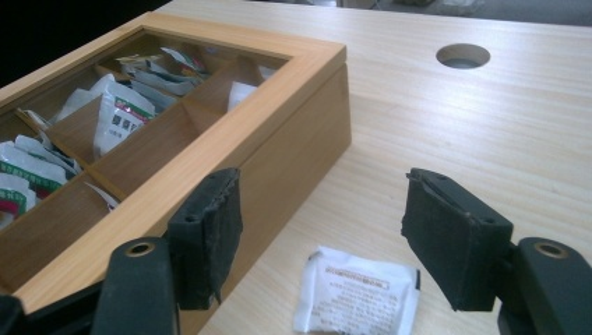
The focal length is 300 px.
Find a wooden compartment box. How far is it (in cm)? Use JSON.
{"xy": [279, 137], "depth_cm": 16.9}
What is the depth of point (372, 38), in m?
0.359
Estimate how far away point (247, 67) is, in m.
0.235
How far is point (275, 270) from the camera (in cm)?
19.2
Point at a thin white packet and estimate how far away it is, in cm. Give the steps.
Location: (358, 291)
Endpoints: (302, 287), (415, 311)
Size in pixels = √((415 - 302)² + (311 - 287)²) = 116 px
True size ≈ 6.0 cm
Depth = focal length × true size / size in pixels = 300 × 6.0 / 116 = 15.5 cm
